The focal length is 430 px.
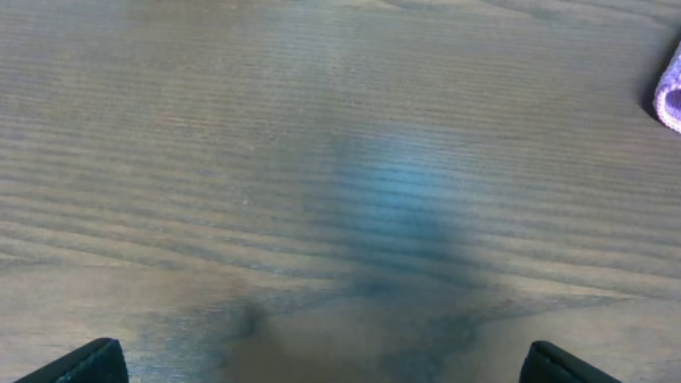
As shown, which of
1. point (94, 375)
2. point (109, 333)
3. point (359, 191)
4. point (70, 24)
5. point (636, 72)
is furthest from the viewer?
point (636, 72)

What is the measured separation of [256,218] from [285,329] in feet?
0.172

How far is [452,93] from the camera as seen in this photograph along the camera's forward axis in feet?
0.804

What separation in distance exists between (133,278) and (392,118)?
149 mm

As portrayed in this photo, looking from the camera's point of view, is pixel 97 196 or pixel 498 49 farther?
pixel 498 49

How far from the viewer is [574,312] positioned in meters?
0.189

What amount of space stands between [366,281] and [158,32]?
18.7 cm

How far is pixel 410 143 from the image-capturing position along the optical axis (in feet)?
0.739

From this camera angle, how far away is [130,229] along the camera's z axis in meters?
0.188

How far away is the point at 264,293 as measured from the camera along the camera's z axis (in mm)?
180

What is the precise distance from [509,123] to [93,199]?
8.42 inches

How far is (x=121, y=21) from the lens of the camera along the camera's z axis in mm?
250

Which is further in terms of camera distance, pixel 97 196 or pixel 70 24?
pixel 70 24

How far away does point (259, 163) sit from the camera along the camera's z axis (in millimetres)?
211

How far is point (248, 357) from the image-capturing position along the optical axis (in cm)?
16.6

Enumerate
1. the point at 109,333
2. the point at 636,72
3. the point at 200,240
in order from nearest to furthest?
the point at 109,333, the point at 200,240, the point at 636,72

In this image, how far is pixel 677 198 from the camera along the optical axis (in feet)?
0.736

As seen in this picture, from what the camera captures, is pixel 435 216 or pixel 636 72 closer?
pixel 435 216

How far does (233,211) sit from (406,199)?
0.268 ft

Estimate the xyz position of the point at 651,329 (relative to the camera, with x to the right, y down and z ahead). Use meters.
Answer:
(0.134, 0.060, 0.188)

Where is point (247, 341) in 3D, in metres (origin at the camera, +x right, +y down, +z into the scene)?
(-0.038, 0.060, 0.169)

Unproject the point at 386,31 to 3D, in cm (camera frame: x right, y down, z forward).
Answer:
(2.7, -9.7, 26.5)

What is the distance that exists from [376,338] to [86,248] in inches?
5.16
